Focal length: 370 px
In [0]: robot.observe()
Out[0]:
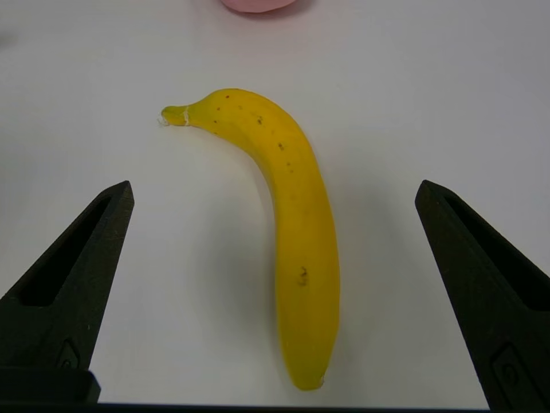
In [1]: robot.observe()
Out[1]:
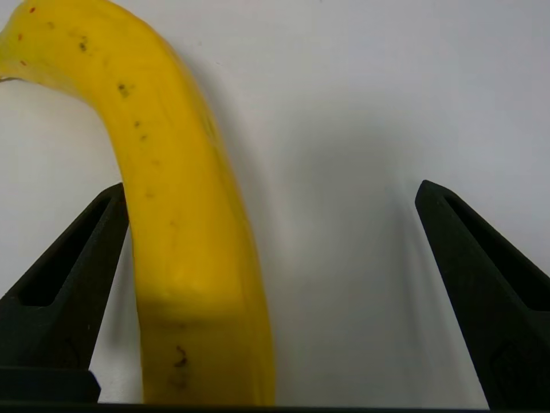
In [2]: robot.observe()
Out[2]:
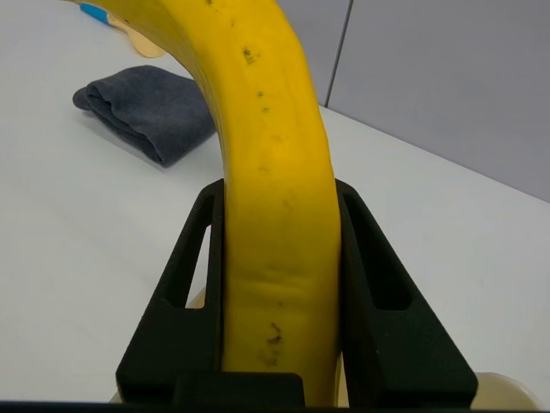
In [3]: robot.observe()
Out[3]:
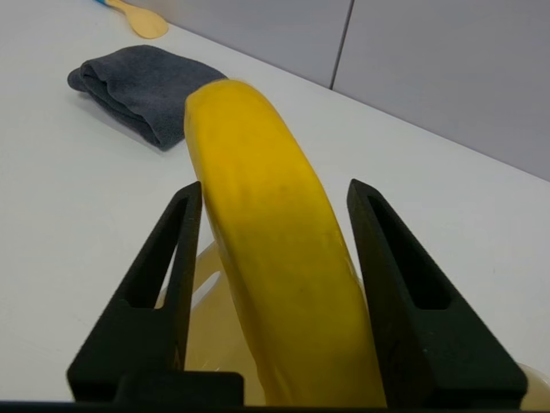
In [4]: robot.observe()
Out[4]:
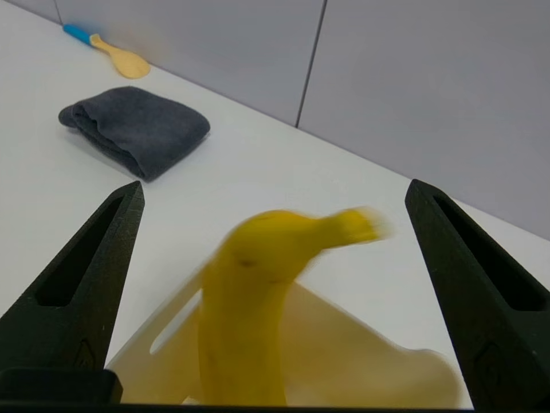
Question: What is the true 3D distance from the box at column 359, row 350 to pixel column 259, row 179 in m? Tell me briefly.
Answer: My estimate is 0.241 meters.

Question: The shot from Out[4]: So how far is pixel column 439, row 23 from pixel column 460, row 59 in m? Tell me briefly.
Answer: About 0.036 meters.

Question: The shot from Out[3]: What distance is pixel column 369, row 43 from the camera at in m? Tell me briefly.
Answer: Roughly 0.363 meters.

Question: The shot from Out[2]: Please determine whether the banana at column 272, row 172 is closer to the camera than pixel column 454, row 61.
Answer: yes

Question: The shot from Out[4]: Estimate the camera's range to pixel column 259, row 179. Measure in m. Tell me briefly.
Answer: I'd say 0.401 meters.

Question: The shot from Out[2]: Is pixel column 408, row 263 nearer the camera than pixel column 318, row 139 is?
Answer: no

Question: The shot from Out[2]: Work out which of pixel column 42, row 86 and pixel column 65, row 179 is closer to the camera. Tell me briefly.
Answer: Pixel column 65, row 179 is closer.

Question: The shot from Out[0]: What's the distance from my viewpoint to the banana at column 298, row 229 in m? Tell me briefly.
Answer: It's roughly 0.203 meters from the lens.

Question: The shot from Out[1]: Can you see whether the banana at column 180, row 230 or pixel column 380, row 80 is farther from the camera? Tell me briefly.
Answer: My answer is pixel column 380, row 80.

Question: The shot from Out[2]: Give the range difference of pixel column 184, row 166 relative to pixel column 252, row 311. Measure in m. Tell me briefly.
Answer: The gap is 0.270 meters.

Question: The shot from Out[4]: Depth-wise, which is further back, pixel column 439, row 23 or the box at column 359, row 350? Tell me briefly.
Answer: Pixel column 439, row 23 is more distant.

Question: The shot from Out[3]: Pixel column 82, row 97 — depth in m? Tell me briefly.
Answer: Looks like 0.370 meters.

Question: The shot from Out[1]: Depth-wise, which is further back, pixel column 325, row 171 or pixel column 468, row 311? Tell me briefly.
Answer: Pixel column 325, row 171 is the more distant one.

